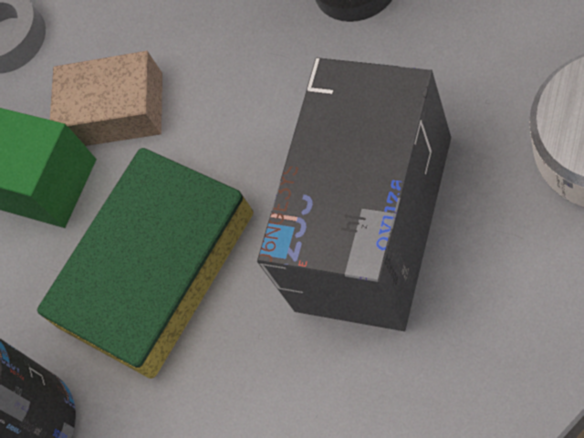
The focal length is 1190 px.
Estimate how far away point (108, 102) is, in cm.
71.9
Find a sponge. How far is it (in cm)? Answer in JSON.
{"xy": [146, 261], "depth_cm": 66.9}
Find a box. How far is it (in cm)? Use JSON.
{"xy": [358, 192], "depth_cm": 59.6}
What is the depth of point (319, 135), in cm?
61.5
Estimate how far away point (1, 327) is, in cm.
70.8
